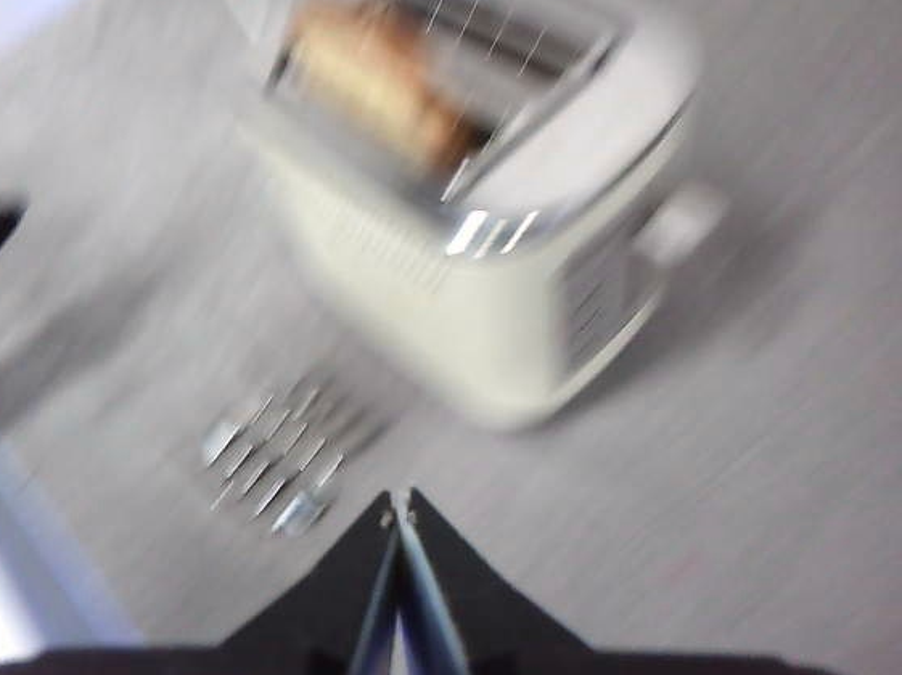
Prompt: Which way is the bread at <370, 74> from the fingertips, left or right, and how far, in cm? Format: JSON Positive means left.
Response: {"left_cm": 1.6}

